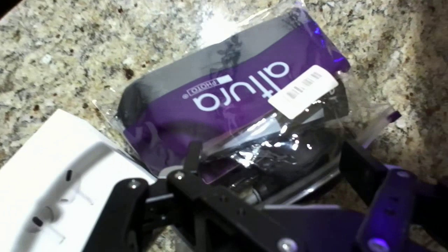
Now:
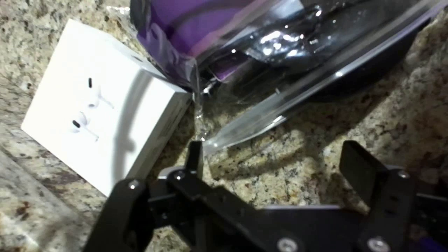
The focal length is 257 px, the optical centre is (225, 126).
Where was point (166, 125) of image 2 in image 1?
hidden
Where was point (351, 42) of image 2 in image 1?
[316, 164]
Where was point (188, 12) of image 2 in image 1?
[186, 122]
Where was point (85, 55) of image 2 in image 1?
[69, 146]
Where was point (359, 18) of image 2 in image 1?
[320, 146]
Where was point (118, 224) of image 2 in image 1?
on the gripper
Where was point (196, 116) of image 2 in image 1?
hidden
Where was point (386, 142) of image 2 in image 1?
hidden
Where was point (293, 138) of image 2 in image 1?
hidden
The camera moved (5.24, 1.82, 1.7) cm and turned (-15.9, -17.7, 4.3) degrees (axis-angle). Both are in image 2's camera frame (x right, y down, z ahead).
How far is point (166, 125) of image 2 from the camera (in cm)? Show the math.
Match in image 1: hidden, so can't triangulate
Estimated depth ≈ 20.5 cm
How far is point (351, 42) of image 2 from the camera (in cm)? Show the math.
Match in image 1: (316, 164)
Lens distortion: small
With the camera's turn undone = (316, 164) rotated by (15.9, 17.7, -4.3) degrees = (421, 80)
Shift in x = 421 - 351 = 70 px
Pixels from centre = 421 - 225 = 196 px
Depth = (focal length × move right - pixels from centre × move ahead) / shift = (257 × 5.24 - 196 × 1.7) / 70 = (1346.68 - 333.2) / 70 = 1013.48 / 70 = 14.5 cm
